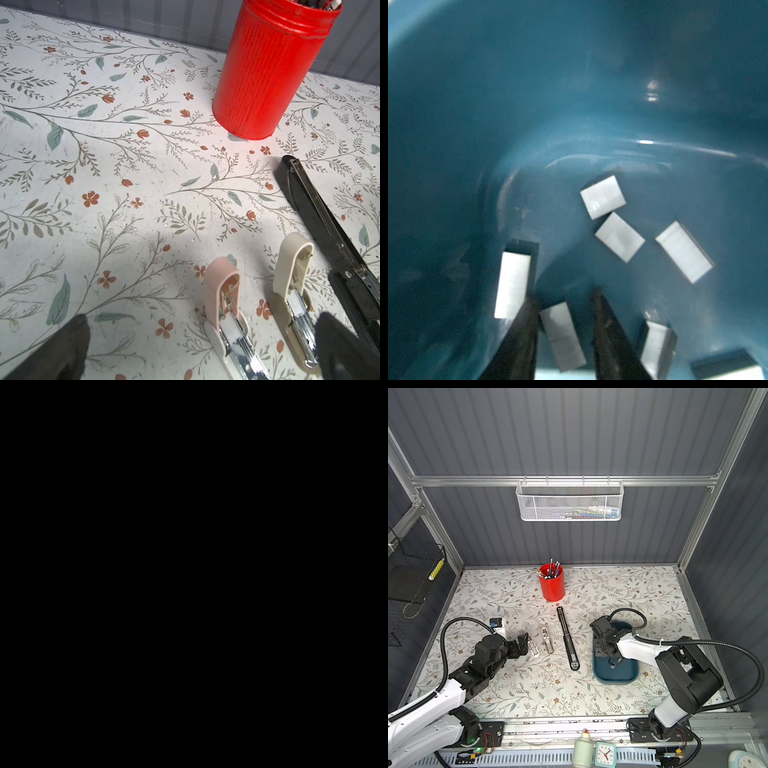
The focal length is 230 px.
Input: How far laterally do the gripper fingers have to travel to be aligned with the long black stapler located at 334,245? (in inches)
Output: It's 5.6 inches to the right.
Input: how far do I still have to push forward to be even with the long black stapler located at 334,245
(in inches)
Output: 5.1 inches forward.
